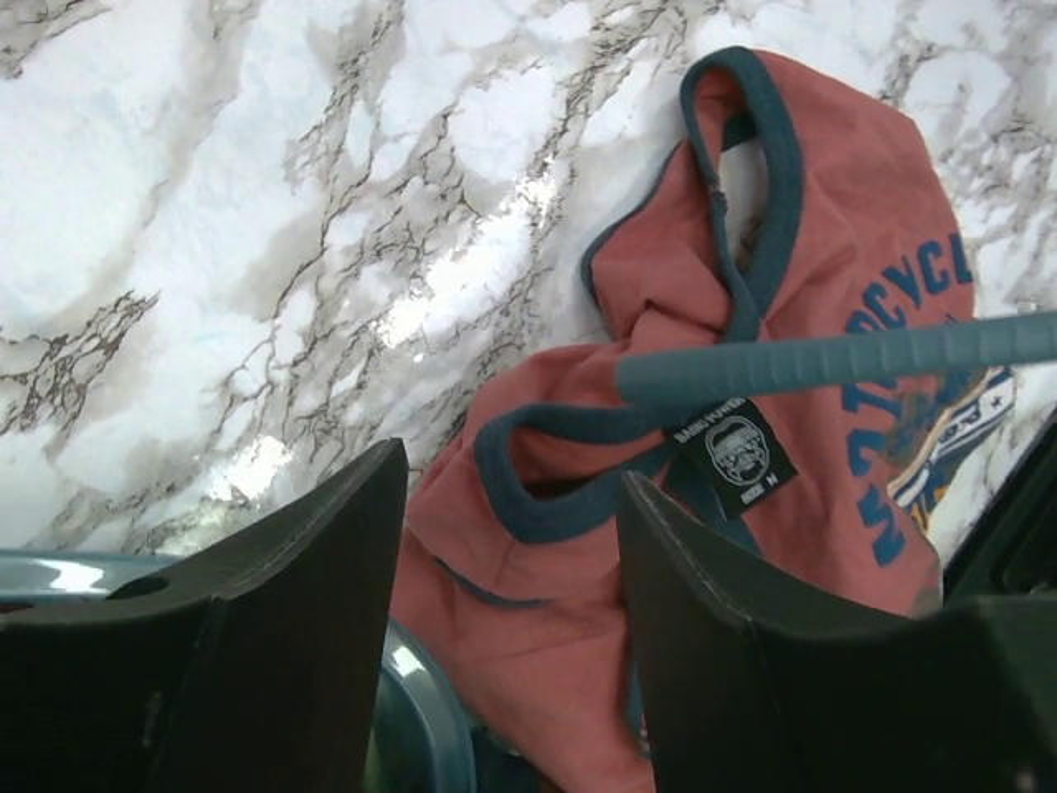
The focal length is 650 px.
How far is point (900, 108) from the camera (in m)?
0.365
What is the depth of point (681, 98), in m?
0.306
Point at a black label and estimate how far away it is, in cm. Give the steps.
Location: (729, 438)
Edges: (705, 411), (765, 496)
Size in the image = √((765 − 705)² + (496 − 411)²) = 104 px
Real size ≈ 3.8 cm
Distance = focal length × real size / size in the image = 650 × 3.8 / 104 = 23.8 cm
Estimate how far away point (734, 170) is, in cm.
33.5
